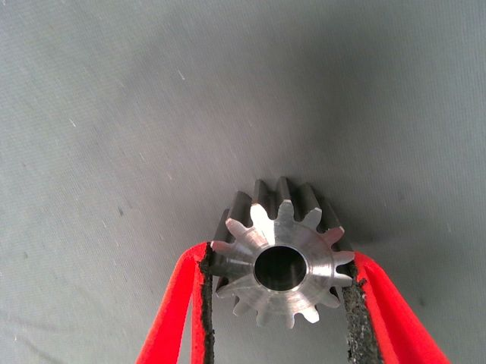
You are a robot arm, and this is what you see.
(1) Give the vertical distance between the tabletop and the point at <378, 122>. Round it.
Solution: approximately 0 cm
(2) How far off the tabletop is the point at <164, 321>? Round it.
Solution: approximately 5 cm
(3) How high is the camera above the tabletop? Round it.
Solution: approximately 10 cm
